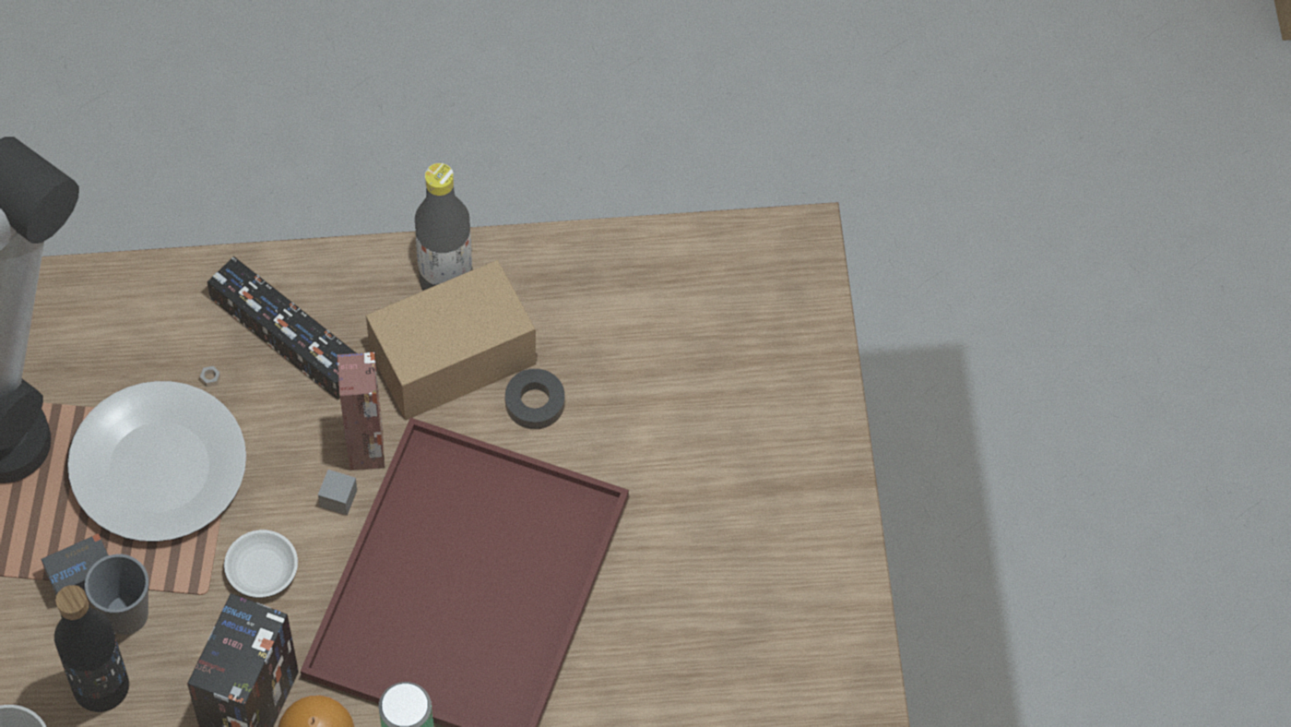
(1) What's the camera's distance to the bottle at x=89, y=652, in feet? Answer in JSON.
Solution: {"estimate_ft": 10.7}
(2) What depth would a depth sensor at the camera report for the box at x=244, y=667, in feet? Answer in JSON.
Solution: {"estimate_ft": 10.7}
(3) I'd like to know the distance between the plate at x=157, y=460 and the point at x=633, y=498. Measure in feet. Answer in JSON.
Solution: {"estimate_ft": 1.7}
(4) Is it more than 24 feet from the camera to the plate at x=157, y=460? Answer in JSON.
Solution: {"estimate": false}
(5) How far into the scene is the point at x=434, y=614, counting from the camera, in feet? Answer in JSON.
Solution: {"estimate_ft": 11.4}
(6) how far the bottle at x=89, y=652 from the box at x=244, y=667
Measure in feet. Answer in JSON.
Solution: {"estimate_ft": 0.5}
